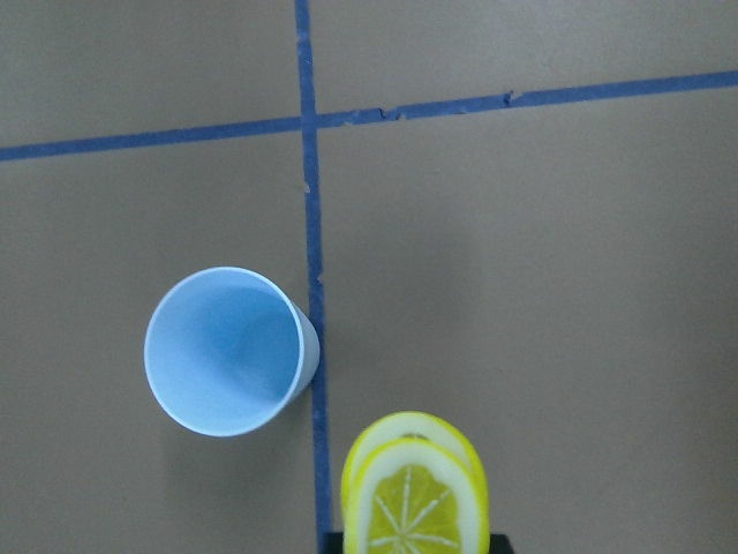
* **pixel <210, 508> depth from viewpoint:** 31.9 cm
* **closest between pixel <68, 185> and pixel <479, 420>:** Pixel <479, 420>
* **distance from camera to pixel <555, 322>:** 31.4 cm
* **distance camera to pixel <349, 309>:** 32.7 cm
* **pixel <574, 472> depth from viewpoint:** 30.0 cm
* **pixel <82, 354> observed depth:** 34.2 cm
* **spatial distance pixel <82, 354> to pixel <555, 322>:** 29.6 cm
